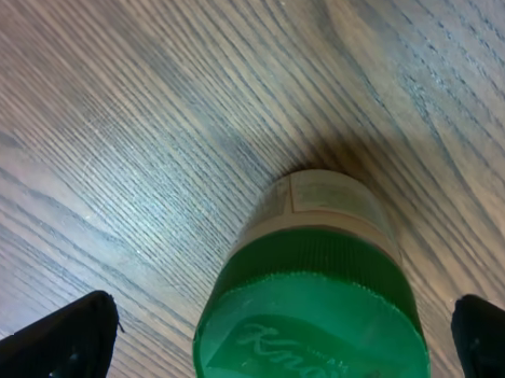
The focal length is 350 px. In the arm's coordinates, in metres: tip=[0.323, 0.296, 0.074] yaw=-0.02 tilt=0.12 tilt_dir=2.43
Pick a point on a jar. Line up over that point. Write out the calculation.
Jar: pixel (309, 281)
Where the gripper would land: (286, 311)
Offset right in the picture ≈ 0.007 m
Offset up in the picture ≈ 0.014 m
Picture right, in the arm's axes = (cos(yaw), sin(yaw)) = (cos(-0.02), sin(-0.02)) = (1.000, -0.020)
Picture up, in the arm's axes = (-sin(yaw), cos(yaw)) = (0.020, 1.000)
Move = offset right * picture right + offset up * picture up = 0.007 * (1.000, -0.020) + 0.014 * (0.020, 1.000) = (0.007, 0.014) m
New position = tip + move = (0.323, 0.296) + (0.007, 0.014) = (0.330, 0.310) m
Distance to move = sqrt(0.007^2 + 0.014^2) = 0.016 m
Lined up before moving (within 0.02 m)? 0.016 < 0.02, so yes
